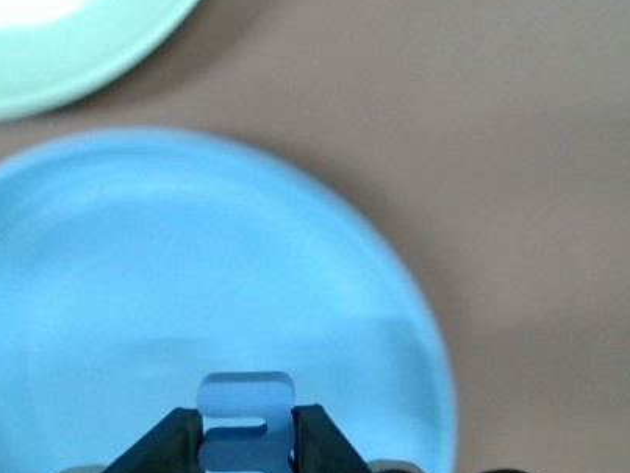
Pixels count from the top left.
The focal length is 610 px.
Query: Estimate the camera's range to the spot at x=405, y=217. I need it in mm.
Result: 215 mm
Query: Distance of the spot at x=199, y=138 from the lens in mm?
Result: 205 mm
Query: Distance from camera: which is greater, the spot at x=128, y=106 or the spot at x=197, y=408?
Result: the spot at x=128, y=106
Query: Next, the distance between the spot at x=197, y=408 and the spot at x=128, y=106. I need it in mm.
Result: 117 mm
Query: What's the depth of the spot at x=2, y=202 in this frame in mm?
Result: 199 mm
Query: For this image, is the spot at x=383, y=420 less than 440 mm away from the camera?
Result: yes
